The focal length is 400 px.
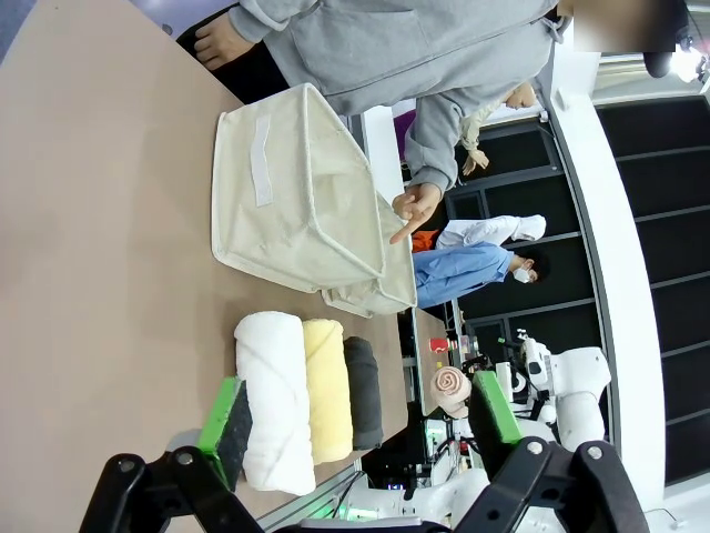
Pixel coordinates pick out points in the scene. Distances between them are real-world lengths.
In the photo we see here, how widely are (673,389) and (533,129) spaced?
3.173 m

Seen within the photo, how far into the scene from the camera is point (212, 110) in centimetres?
49.7

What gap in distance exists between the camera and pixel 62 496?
209 mm

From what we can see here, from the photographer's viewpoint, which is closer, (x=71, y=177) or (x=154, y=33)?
(x=71, y=177)

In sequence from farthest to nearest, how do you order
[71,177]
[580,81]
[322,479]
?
[580,81], [322,479], [71,177]

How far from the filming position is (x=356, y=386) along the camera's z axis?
27.04 inches

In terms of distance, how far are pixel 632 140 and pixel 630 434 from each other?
9.819 ft

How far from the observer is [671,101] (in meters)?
3.286

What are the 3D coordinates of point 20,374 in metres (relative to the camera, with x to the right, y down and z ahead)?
(-0.236, 0.072, 0.208)

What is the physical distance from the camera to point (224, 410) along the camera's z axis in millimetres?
118

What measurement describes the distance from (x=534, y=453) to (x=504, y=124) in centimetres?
480.3

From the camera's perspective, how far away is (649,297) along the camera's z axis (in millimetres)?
3104

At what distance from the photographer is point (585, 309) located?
362.1 centimetres

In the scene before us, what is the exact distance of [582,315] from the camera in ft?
11.866

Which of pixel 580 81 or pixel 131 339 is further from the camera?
pixel 580 81

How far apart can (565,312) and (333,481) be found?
354.9 cm

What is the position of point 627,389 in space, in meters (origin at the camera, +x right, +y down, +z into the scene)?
(2.510, 1.071, 3.005)

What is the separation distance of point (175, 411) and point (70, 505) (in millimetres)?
152

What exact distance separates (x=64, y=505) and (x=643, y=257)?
428.2 cm

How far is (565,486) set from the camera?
89 mm

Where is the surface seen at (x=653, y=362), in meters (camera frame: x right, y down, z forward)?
(2.783, 0.835, 2.950)

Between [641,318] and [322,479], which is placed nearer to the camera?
[322,479]

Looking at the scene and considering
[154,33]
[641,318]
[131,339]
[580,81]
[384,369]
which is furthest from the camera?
[580,81]
